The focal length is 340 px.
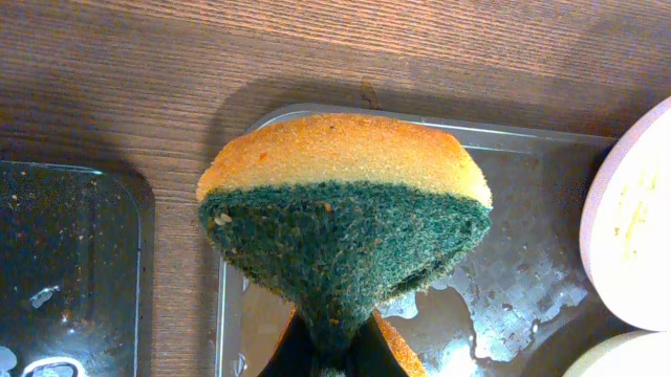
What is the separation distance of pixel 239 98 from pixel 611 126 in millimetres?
257

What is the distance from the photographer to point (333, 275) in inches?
2.70

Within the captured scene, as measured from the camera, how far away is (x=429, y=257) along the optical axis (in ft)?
0.238

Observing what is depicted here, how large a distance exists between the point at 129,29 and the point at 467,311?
0.916 ft

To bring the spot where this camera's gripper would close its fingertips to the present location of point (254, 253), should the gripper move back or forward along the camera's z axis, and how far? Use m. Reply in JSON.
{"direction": "back", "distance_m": 0.025}

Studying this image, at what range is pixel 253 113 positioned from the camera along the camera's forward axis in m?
0.201

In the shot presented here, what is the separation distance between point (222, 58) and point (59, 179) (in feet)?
0.376

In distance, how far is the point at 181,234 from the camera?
0.206 meters

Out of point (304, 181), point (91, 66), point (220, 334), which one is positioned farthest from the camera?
point (220, 334)

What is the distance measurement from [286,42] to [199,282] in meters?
0.155

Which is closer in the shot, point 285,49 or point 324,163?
point 324,163

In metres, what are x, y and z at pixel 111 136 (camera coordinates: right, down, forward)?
(-0.127, -0.030, 0.191)

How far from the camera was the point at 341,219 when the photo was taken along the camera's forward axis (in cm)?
6.4

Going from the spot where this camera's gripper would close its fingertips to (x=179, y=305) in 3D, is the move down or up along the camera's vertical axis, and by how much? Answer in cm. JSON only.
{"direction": "down", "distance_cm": 3.9}

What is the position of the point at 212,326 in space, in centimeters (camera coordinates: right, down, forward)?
(-8.0, 8.9, 21.9)

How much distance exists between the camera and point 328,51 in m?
0.202

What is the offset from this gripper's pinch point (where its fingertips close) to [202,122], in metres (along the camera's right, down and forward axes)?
(-0.077, -0.073, 0.102)

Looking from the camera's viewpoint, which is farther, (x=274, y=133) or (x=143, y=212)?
(x=143, y=212)

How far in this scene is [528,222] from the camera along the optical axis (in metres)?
0.242

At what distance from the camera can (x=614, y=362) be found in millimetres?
262

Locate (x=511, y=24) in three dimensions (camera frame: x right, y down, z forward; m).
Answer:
(0.113, -0.106, 0.217)

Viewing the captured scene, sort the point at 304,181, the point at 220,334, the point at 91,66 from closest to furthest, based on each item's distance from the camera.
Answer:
the point at 304,181, the point at 91,66, the point at 220,334

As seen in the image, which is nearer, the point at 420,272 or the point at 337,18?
the point at 420,272

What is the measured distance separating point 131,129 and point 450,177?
19.0 centimetres

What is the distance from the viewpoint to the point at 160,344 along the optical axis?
215mm

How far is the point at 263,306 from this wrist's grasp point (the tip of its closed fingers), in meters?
0.140

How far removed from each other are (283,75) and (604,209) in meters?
0.224
